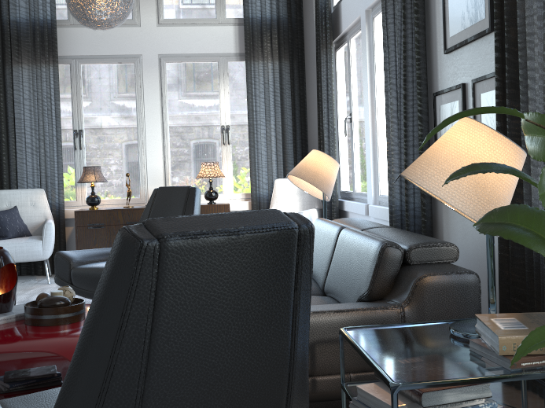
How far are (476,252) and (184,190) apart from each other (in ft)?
6.90

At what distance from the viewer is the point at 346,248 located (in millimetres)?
2953

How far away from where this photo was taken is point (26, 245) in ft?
19.7

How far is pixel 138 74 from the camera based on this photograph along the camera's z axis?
6817mm

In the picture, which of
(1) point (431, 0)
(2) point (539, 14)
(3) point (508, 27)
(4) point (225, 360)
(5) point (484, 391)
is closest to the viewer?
(4) point (225, 360)

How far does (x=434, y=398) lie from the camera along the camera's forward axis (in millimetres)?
1625

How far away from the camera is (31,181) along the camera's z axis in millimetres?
6629

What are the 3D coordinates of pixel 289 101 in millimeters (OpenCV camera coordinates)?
(164, -1012, 6869)

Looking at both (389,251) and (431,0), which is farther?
(431,0)

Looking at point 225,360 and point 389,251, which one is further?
point 389,251

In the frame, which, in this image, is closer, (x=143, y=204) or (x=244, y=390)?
(x=244, y=390)

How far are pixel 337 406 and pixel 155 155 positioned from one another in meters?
4.77

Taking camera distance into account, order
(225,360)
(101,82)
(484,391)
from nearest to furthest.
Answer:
(225,360), (484,391), (101,82)

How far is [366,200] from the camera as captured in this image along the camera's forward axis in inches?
222

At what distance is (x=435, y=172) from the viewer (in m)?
1.84

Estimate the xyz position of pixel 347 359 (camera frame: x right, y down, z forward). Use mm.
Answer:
(241, 500, 2246)

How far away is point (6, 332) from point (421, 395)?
1805mm

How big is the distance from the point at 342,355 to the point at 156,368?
3.32 feet

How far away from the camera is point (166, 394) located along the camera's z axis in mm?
1214

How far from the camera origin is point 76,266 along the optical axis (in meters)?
4.31

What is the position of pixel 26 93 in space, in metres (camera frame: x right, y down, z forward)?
(-2.31, -1.04, 6.59)

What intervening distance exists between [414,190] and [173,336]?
294 centimetres

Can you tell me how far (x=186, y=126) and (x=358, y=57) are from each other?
1.99 meters
